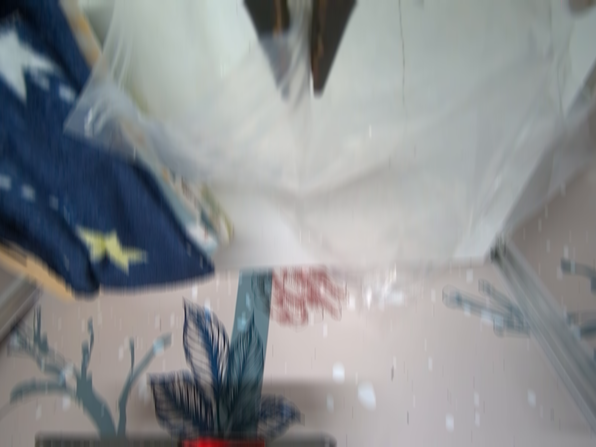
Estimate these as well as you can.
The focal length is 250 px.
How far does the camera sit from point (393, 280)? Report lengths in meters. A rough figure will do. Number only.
0.56
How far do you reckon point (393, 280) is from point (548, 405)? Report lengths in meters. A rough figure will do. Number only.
0.30
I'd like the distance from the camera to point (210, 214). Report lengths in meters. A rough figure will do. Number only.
0.44
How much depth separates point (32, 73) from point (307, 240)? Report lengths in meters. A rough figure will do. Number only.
0.31
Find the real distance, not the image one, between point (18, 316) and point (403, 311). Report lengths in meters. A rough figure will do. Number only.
0.98
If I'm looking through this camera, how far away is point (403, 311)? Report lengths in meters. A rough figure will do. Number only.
0.54
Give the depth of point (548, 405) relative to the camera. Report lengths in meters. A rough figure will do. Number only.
0.40
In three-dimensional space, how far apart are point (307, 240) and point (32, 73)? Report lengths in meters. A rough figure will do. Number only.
0.42
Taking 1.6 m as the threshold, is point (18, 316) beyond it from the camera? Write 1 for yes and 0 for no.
0
